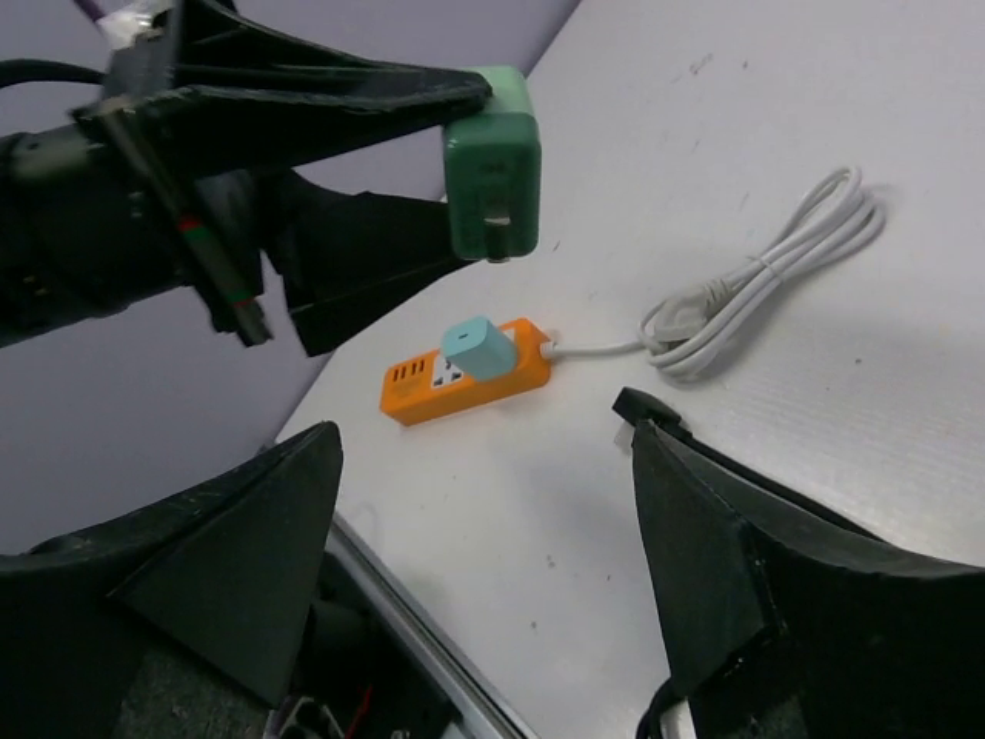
1. Trimming the image upward from its lower edge, which of the green plug adapter or the teal plug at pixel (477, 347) is the first to be trimmed off?
The teal plug.
2. Would the camera flash's light be stronger by the time it reached the teal plug than at the green plug adapter?
No.
